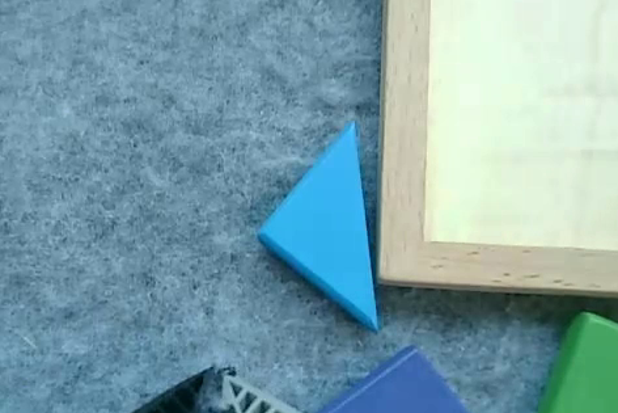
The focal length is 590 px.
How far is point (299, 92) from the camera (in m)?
0.14
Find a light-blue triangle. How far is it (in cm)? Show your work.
Pixel: (316, 231)
Edges: (259, 238), (366, 226)
Span in pixels = √((366 - 259)² + (238 - 226)²) = 108 px
Real span ≈ 2.3 cm
Distance = focal length × real span / span in pixels = 590 × 2.3 / 108 = 12.6 cm
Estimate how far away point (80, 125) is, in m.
0.14
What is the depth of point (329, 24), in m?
0.14
